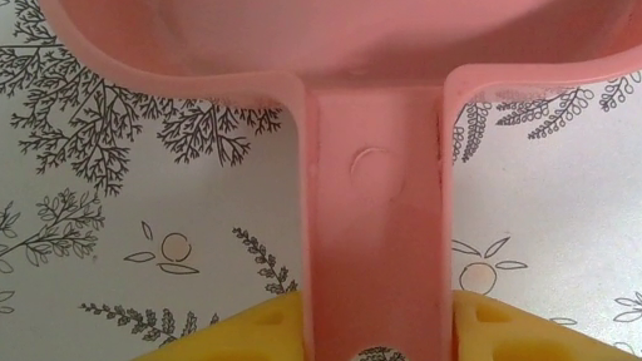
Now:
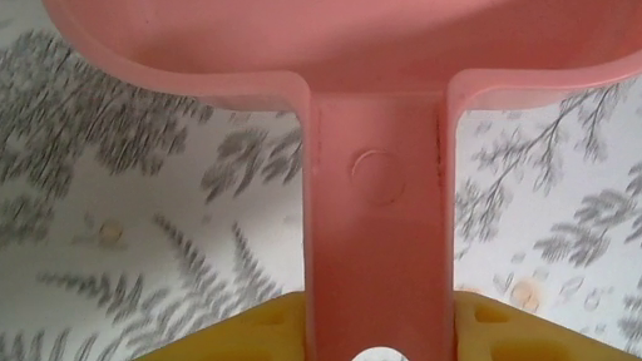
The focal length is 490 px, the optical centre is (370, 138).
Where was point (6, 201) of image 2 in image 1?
[47, 197]
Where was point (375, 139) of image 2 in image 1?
moved
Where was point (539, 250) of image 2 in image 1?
out of view
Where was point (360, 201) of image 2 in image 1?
moved
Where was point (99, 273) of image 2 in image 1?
[160, 308]
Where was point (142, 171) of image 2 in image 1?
[219, 159]
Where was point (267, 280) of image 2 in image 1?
hidden
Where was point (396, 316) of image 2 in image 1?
moved
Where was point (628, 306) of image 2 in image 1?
out of view
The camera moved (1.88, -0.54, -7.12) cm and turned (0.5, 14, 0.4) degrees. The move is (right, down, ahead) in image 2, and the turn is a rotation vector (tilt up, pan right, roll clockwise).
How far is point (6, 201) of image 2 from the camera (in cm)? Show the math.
Match in image 1: (47, 197)
Lens distortion: small
Corrected for the turn = (47, 197) rotated by (-0.5, -14, -0.4) degrees = (-163, 219)
Disparity in x = -163 - 6 = -169 px
Pixels from centre = -163 - 370 = -533 px
Depth = (focal length * move right - pixels from centre * move ahead) / disparity = (490 * 1.88 - (-533) * (-7.12)) / (-169) = (921.2 - 3794.96) / (-169) = -2873.76 / (-169) = 17.0 cm
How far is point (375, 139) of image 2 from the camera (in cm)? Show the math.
Match in image 1: it moved, so can't triangulate
Depth by eye: about 8.4 cm
